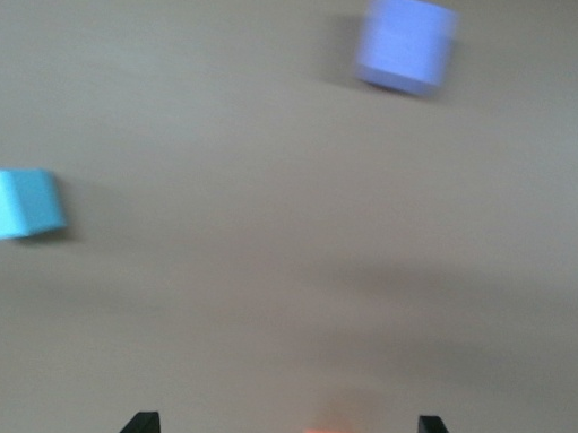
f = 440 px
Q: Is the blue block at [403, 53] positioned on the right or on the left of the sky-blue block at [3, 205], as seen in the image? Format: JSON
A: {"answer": "right"}
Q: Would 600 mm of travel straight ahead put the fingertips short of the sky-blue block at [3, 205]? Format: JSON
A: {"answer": false}
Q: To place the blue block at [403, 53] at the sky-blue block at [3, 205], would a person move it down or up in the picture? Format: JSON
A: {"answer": "down"}
